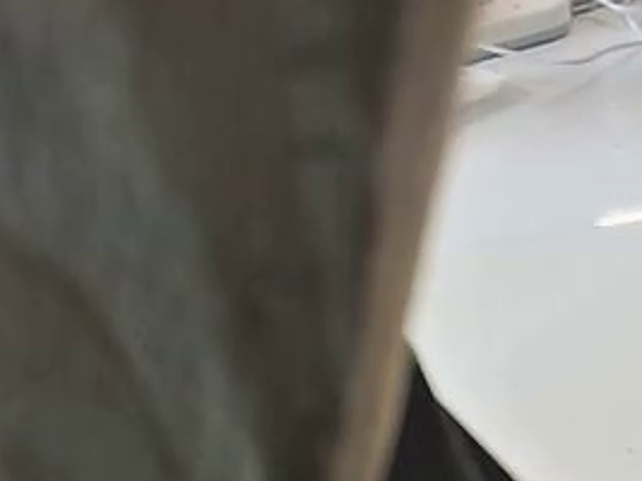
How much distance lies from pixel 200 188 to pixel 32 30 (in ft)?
0.049

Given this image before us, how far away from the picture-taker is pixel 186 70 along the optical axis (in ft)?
0.155

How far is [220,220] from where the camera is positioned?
5.1 centimetres

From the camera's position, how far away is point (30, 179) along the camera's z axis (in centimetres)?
4.7

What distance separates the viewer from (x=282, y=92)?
49 mm

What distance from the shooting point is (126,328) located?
52 millimetres

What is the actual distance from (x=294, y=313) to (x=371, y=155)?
1.3cm

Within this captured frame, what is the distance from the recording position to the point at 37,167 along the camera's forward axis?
0.047 metres

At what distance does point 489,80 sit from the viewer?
603 millimetres

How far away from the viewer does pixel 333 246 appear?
2.10 inches

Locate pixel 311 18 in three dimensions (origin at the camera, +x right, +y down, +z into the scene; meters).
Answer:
(-0.001, -0.014, 0.048)

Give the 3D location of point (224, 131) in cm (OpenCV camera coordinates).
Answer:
(-0.6, -0.7, 4.9)

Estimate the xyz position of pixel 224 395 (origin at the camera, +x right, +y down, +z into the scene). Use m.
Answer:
(-0.007, 0.012, 0.055)

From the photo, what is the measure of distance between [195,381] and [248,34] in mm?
25

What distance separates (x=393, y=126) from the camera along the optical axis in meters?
0.052
